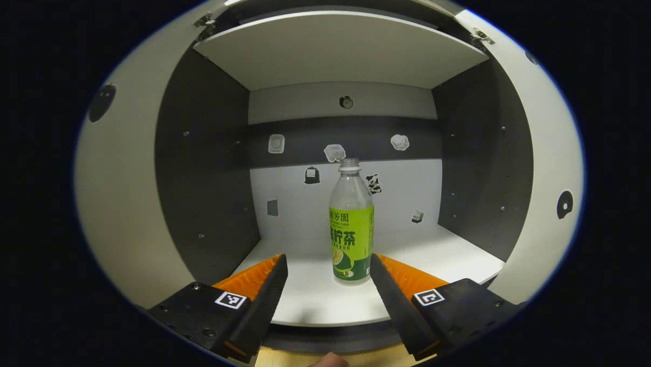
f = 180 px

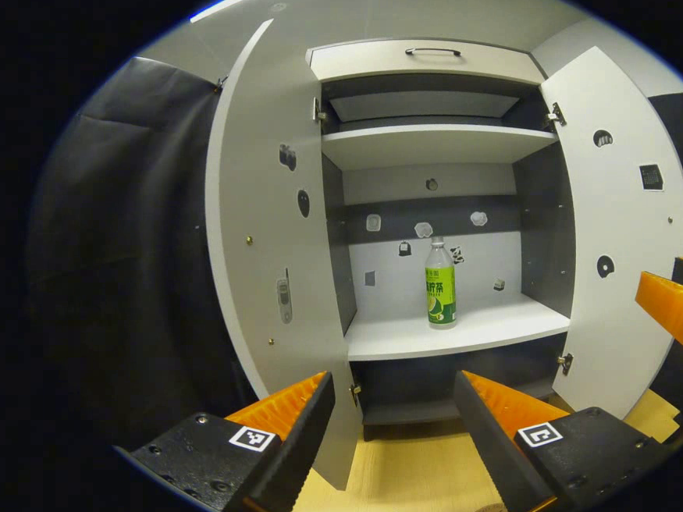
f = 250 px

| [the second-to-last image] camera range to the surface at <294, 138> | 14.7 inches. |
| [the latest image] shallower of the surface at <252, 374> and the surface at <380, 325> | The surface at <252, 374>. |
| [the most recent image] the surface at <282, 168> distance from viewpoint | 10.2 inches. |
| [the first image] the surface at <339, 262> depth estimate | 9.0 inches. |
